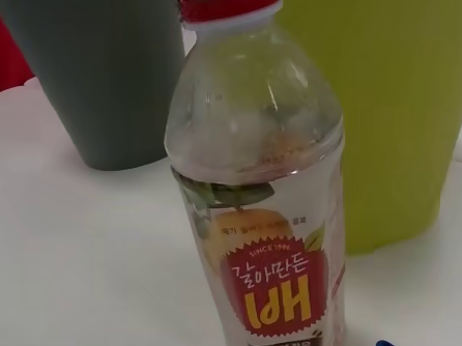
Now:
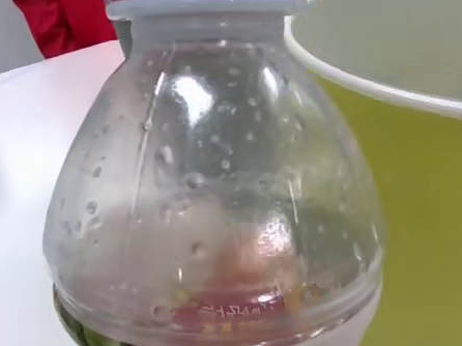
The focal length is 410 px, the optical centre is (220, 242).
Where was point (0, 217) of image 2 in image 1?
out of view
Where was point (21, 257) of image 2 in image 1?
out of view
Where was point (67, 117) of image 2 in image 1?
out of view
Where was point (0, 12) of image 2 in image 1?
out of view
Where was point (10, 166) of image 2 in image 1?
out of view
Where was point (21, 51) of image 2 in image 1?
out of view
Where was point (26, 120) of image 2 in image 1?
out of view
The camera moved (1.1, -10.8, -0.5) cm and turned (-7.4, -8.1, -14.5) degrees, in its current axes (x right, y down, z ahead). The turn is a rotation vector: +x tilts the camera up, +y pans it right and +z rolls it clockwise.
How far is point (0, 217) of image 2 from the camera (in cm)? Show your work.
Same point in image 1: out of view, so can't triangulate
Depth ≈ 47.7 cm
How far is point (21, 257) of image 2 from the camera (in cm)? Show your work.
Same point in image 1: out of view, so can't triangulate
Depth ≈ 42.3 cm
